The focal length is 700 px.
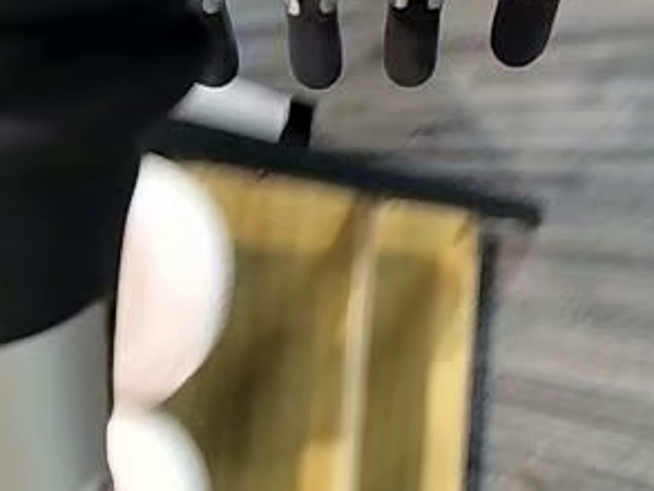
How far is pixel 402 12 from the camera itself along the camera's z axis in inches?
6.87

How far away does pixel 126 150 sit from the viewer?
2.49 inches

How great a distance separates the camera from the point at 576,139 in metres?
0.655

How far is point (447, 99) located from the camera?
2.346 feet

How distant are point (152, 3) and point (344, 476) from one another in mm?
459

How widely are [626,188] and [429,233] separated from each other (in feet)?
0.562

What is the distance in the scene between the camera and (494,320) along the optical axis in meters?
0.680

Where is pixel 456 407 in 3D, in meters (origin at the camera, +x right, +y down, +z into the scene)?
(0.117, 0.148, 0.664)

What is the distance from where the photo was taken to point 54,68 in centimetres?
5.4

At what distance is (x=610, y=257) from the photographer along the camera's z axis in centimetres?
63.7

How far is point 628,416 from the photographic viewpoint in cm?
62.7

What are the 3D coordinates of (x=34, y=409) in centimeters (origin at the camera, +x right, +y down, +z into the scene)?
(-3.1, 1.7, 7.3)

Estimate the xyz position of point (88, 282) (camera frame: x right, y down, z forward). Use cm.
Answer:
(-2.4, 0.4, 6.9)

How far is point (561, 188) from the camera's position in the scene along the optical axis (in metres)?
0.658

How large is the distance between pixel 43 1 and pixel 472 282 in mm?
649
